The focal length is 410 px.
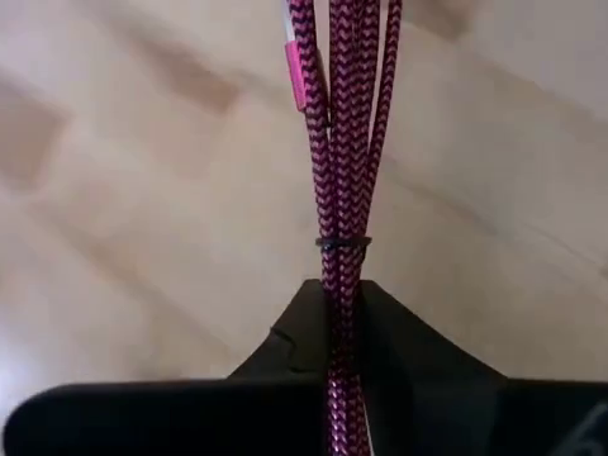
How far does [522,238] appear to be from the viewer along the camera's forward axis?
112mm

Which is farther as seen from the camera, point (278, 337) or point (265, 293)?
point (265, 293)

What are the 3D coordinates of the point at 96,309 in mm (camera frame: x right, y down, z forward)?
(-77, 30, 153)

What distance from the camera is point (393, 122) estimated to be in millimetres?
121

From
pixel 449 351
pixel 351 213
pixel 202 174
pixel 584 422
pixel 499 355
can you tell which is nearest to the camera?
pixel 584 422

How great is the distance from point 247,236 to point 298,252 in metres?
0.02

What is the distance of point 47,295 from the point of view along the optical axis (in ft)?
0.52

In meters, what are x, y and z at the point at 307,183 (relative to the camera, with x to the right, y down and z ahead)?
(0.001, -0.014, 0.128)

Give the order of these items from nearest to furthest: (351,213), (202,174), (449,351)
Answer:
(449,351) → (351,213) → (202,174)

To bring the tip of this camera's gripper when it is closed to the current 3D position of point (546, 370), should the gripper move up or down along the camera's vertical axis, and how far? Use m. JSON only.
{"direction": "down", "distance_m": 0.020}

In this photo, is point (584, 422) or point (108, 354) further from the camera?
point (108, 354)

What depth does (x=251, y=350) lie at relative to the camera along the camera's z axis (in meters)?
0.14

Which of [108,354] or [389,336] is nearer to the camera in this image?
[389,336]

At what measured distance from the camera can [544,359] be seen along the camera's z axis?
0.367 ft

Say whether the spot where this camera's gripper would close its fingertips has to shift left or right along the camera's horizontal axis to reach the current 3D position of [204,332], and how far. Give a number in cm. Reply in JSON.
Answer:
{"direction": "left", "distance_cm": 4.7}

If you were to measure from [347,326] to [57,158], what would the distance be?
0.13 meters

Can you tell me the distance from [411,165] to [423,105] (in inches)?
0.69

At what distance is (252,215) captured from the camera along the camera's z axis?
133 millimetres

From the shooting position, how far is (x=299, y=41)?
87mm

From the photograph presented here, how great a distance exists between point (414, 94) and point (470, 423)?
0.10m

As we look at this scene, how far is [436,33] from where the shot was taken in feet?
0.38

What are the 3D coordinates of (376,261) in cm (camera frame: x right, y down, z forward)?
(2.2, 1.0, 12.4)

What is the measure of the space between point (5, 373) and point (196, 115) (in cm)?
13.3

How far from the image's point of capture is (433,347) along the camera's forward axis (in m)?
0.07

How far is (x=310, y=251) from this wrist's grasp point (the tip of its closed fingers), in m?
0.03

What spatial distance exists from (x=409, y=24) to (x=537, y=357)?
3.99 inches

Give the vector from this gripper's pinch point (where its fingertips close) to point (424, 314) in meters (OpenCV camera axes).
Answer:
(0.023, 0.006, 0.011)
